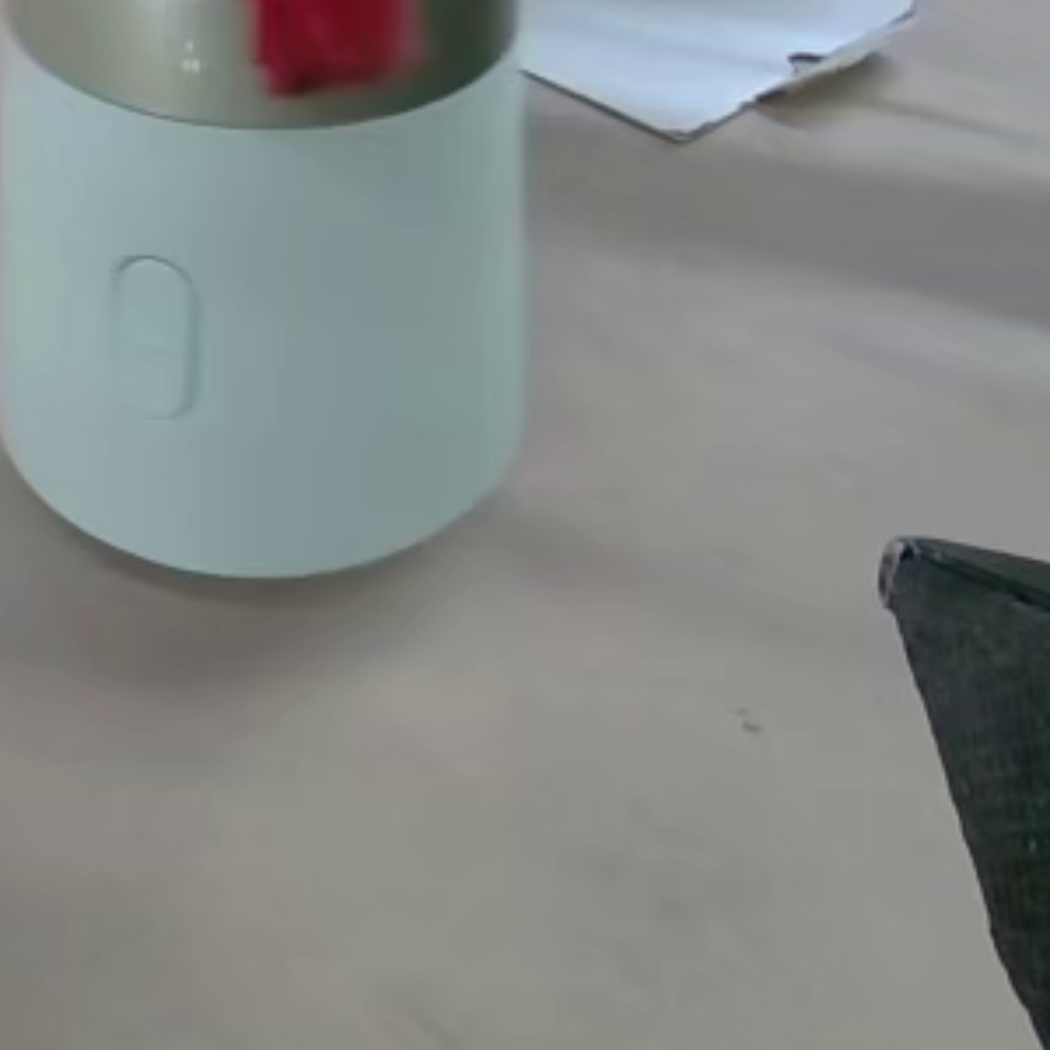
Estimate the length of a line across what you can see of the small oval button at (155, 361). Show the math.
Actual size: about 2.1 cm
Opposite edges: (155, 260), (155, 418)
Apparent size = 418 - 260 = 158 px
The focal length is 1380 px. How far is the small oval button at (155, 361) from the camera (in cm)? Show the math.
Distance = focal length * actual size / apparent size = 1380 * 2.1 / 158 = 18.3 cm
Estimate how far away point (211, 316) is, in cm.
17.5
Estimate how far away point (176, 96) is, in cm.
16.1
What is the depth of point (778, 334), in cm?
28.2
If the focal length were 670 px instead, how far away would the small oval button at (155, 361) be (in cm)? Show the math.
Distance = focal length * actual size / apparent size = 670 * 2.1 / 158 = 8.9 cm
